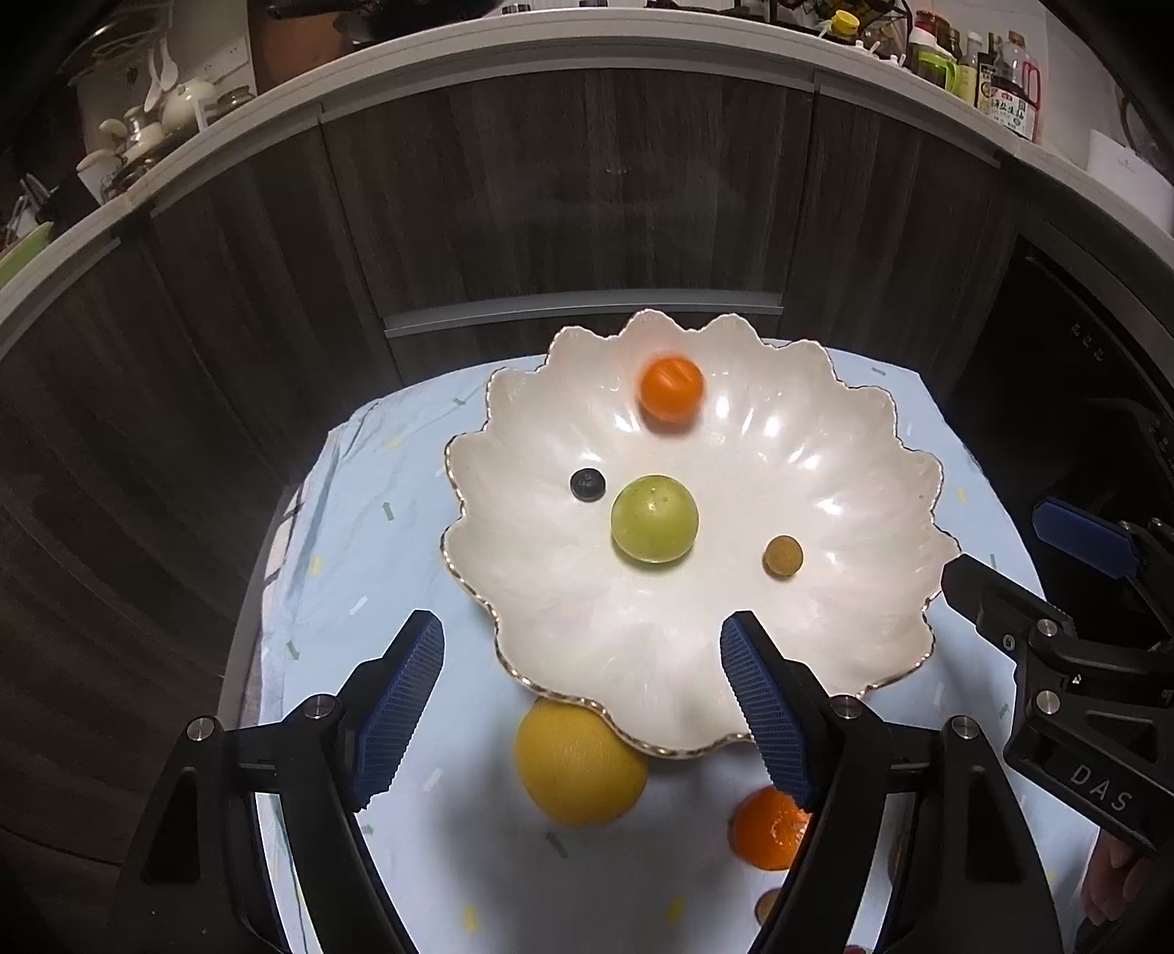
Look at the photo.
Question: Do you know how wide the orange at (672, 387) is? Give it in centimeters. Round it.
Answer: roughly 4 centimeters

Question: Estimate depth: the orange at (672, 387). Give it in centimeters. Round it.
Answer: Close to 28 centimeters.

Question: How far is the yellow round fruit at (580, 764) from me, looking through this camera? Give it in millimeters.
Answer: Its depth is about 153 millimeters.

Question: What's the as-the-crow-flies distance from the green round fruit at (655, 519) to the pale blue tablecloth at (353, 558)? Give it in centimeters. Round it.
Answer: 19 centimeters

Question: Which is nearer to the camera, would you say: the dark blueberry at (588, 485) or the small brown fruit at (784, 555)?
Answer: The small brown fruit sits closer.

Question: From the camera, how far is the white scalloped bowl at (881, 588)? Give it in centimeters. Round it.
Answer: The white scalloped bowl at (881, 588) sits about 21 centimeters away.

